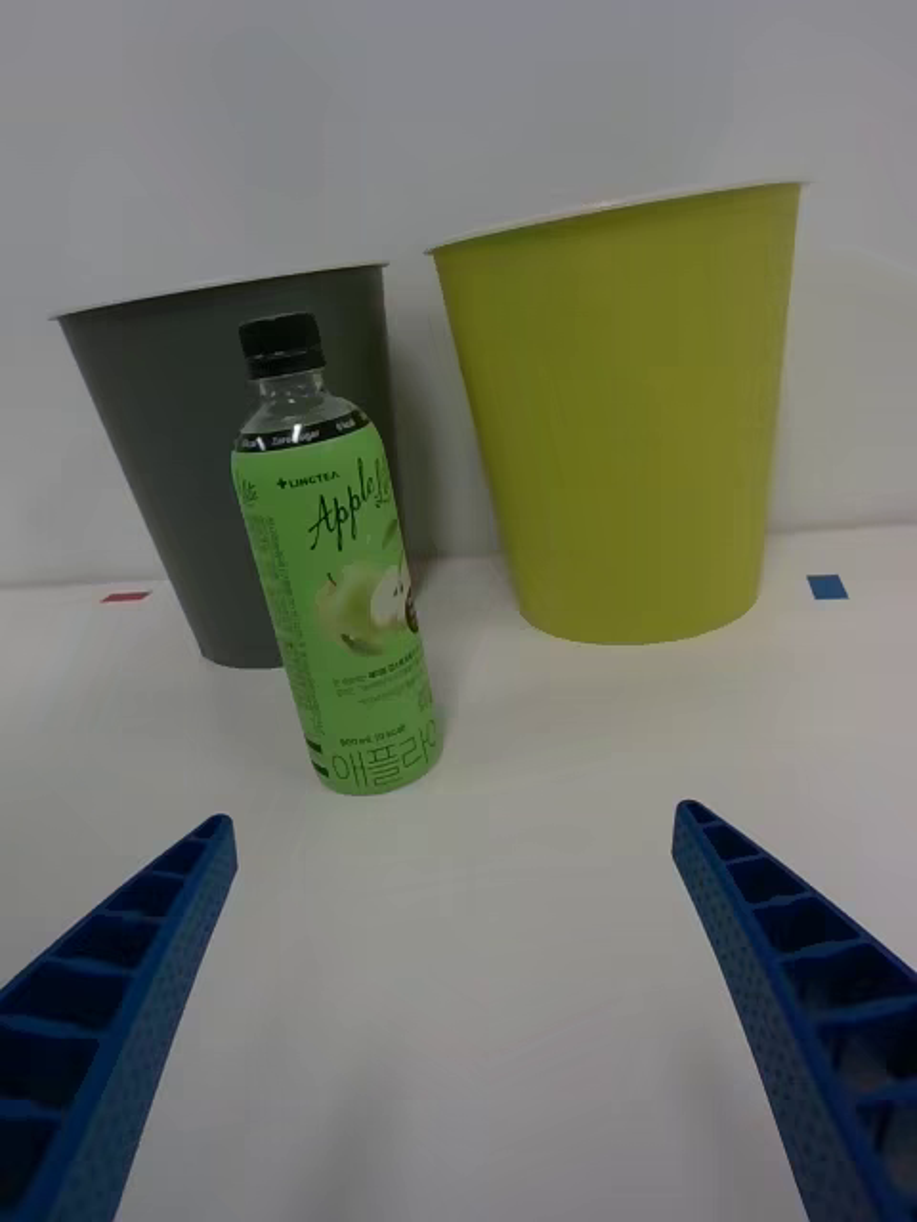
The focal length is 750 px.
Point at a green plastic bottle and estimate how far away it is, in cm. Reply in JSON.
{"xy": [316, 499], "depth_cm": 28.6}
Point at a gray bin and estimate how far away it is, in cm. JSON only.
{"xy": [172, 392], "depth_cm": 40.4}
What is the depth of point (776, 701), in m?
0.368
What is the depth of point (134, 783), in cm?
39.1
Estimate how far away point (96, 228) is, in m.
0.555
